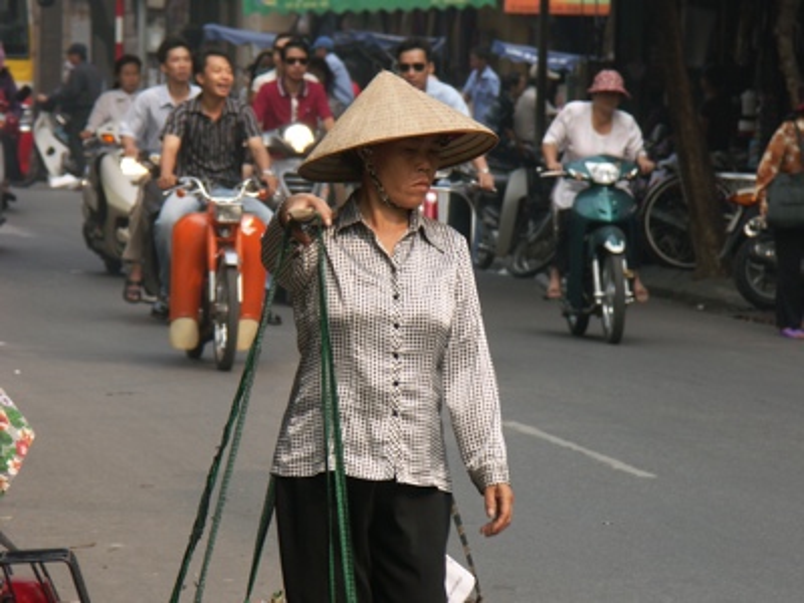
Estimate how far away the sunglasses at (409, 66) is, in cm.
2526.5
